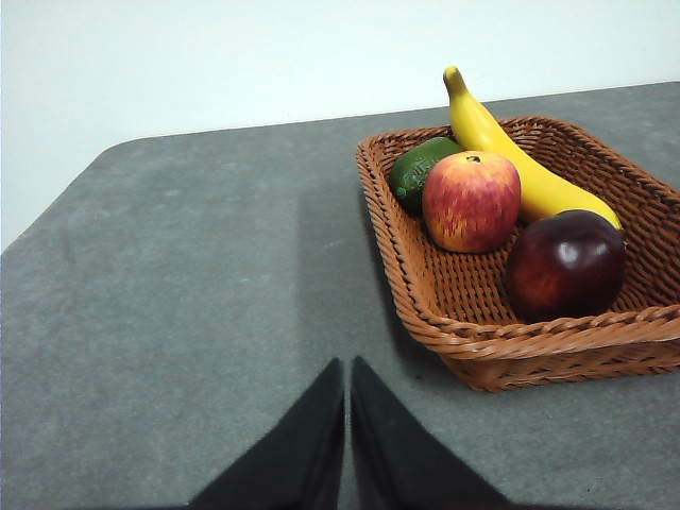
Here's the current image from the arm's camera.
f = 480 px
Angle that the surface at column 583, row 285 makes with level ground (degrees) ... 77
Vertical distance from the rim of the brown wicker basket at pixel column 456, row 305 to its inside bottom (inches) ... 2.1
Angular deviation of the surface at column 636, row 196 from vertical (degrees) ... 24
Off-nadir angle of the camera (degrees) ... 58
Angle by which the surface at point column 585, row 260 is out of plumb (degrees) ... 37
